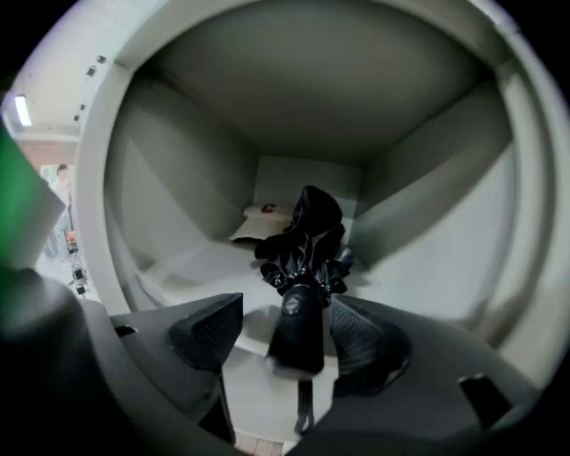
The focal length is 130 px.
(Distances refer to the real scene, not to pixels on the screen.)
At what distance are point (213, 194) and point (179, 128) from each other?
0.429 ft

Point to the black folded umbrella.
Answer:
(303,254)

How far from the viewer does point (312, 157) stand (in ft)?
1.15

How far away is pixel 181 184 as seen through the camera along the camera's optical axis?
0.16 m

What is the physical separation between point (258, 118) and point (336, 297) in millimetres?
275

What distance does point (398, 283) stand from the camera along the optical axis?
13.8 cm

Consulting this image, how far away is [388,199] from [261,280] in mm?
243

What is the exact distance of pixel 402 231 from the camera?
15.2 cm

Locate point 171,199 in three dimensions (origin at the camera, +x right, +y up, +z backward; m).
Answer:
(-0.159, 0.039, -0.153)

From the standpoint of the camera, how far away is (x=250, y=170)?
36.1 centimetres

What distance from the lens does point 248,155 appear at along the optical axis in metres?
0.33

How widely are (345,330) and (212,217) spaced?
27.3 centimetres

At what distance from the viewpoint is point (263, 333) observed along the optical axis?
0.300ft

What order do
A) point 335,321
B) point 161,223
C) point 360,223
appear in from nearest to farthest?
point 335,321 → point 161,223 → point 360,223

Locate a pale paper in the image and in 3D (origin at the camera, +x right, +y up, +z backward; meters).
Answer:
(258, 223), at (-0.059, 0.008, -0.294)

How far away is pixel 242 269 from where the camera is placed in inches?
7.16

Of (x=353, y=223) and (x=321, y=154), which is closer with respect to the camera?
(x=321, y=154)

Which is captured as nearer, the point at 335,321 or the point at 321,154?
the point at 335,321

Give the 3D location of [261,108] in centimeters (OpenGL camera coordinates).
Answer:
(-3.6, 17.8, -16.1)
